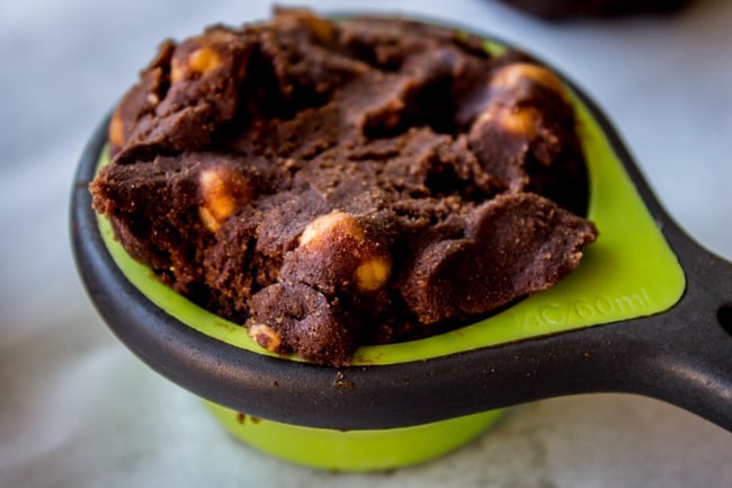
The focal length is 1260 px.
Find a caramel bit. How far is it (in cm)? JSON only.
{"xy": [345, 251], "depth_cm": 14.2}
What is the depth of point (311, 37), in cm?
17.4
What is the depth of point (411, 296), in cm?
14.5
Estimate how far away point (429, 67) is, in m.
0.172
